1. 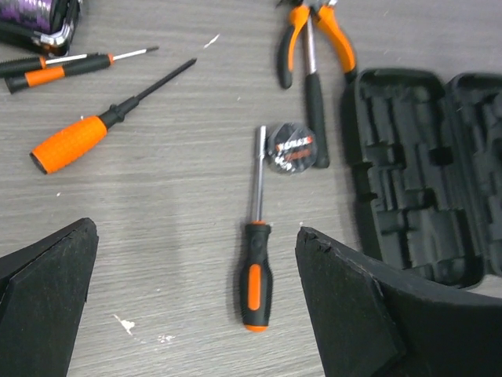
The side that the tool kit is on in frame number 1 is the right.
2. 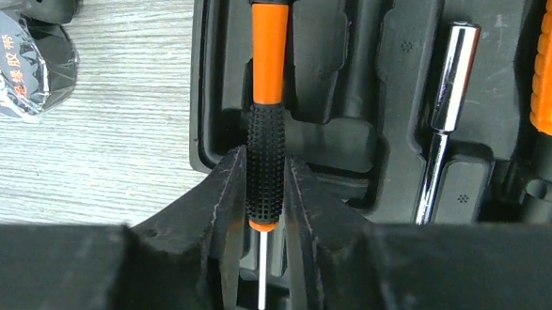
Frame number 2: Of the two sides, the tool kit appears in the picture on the right.
